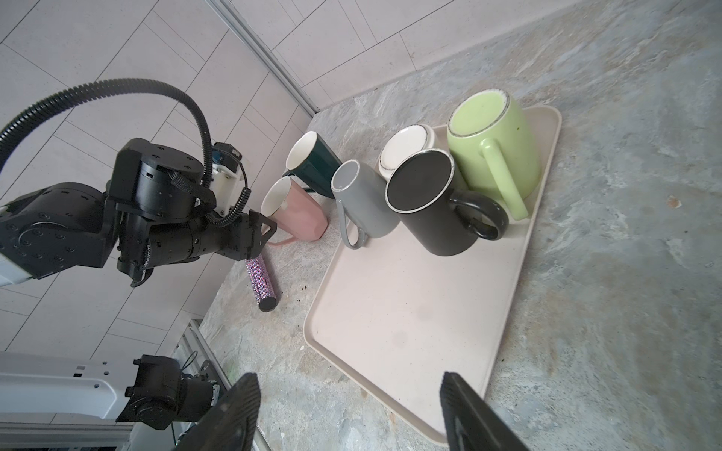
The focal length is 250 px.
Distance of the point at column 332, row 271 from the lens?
The depth is 0.438 m.
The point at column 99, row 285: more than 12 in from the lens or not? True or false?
True.
